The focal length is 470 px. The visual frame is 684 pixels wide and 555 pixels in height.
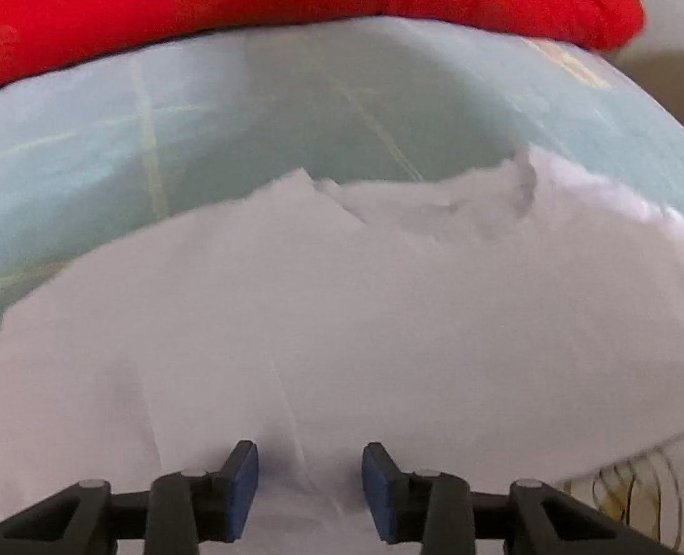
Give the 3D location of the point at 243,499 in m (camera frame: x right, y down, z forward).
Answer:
(-0.024, 0.055, 0.106)

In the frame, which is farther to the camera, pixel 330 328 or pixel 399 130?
pixel 399 130

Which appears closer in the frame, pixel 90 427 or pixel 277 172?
pixel 90 427

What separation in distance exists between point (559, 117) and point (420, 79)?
0.137 metres

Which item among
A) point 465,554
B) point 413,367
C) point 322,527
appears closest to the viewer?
point 465,554

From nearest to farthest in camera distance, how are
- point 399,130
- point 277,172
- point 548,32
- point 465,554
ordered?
point 465,554, point 277,172, point 399,130, point 548,32

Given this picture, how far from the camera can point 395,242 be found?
0.232 meters

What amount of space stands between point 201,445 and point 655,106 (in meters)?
0.720

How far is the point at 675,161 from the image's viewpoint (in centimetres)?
41.7

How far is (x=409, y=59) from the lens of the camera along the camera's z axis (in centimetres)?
41.7

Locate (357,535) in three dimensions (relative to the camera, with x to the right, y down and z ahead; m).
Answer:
(0.006, 0.086, 0.140)

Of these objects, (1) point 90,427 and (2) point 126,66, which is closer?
(1) point 90,427

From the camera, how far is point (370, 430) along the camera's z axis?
0.166m

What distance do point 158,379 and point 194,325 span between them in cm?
2.8

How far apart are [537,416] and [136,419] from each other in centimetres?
16.0

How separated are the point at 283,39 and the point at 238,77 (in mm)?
98

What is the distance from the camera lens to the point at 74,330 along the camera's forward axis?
174 millimetres

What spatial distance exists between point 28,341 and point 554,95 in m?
0.501

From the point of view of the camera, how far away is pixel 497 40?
0.529m

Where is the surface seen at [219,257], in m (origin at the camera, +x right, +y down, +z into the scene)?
(-0.056, -0.010, 0.212)

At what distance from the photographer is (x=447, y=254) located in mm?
232

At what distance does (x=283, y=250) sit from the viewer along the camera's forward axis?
0.717 feet

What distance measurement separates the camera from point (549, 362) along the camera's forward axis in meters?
0.197
